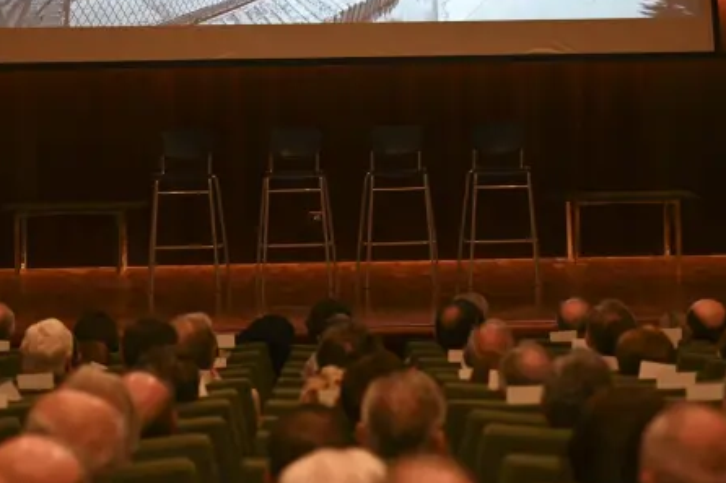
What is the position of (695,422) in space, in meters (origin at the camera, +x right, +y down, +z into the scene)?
(0.47, 0.25, 2.63)

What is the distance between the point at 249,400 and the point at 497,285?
19.0ft

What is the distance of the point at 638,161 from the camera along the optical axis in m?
12.7

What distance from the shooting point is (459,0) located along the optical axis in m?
11.5

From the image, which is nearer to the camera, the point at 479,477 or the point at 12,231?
the point at 479,477

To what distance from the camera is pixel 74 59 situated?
448 inches

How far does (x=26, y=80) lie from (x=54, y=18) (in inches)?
49.1

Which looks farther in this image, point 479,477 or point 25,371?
point 25,371

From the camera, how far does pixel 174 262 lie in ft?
41.2

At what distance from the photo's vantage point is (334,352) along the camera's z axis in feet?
17.1

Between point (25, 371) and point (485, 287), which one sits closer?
point (25, 371)

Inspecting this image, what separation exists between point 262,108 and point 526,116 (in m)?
1.81

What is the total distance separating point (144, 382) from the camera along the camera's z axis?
4042 millimetres

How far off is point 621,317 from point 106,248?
22.9ft

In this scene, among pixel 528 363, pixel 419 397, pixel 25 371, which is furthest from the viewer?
pixel 25 371

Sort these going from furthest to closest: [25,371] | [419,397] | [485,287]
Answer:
[485,287] → [25,371] → [419,397]

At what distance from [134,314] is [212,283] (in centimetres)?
141

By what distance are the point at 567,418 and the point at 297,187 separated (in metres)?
8.24

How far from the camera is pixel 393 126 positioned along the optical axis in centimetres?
1187

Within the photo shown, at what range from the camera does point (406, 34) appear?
451 inches

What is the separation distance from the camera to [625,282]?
11090mm

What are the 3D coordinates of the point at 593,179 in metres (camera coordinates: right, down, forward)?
(1.58, -0.43, 12.69)

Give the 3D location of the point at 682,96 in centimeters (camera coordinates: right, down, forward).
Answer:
(220, -100, 1268)
